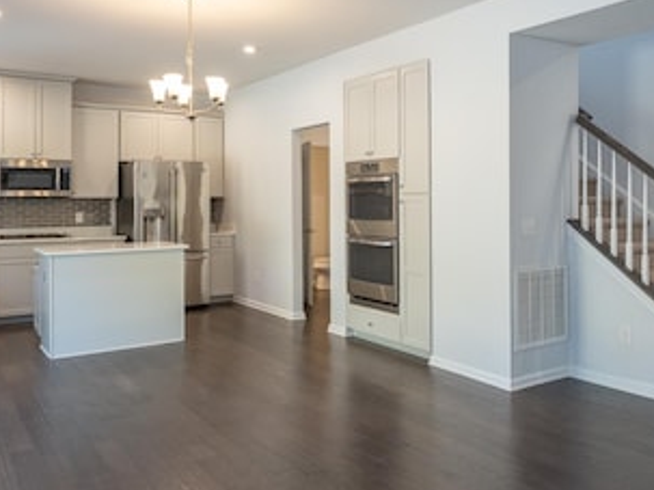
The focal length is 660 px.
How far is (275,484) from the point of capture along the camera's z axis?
3.15m

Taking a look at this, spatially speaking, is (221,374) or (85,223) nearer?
(221,374)

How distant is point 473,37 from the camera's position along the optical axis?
4.65 metres

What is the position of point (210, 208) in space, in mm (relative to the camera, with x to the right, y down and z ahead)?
(-1429, -474, 8190)

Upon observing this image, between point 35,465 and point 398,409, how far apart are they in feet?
6.71

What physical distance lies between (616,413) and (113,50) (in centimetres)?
510

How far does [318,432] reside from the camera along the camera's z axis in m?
3.82

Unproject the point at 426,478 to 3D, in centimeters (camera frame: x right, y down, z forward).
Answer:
(47, 109, 318)

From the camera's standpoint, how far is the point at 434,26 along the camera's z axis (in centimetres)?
501

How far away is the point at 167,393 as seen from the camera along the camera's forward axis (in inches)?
180

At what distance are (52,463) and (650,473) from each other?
9.58 ft

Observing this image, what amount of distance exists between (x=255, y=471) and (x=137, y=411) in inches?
49.2

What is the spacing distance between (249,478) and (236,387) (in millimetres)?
1510

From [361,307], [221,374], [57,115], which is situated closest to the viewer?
[221,374]

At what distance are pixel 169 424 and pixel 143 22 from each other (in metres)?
3.00

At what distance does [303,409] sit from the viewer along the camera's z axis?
4.24 metres

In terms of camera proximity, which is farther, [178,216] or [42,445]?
[178,216]

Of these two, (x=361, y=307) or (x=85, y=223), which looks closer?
(x=361, y=307)

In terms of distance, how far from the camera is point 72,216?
7.94 meters

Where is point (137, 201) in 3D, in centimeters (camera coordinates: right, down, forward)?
(-213, -51, 748)

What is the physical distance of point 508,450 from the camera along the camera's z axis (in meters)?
3.50

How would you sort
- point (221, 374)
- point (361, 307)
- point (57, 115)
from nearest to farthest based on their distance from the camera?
point (221, 374) → point (361, 307) → point (57, 115)

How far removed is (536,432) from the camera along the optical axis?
374cm
